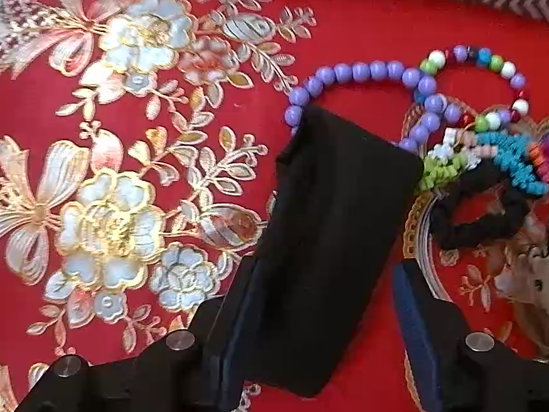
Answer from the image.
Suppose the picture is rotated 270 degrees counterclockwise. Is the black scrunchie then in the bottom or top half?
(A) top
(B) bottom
B
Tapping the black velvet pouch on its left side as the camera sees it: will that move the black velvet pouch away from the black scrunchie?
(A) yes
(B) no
B
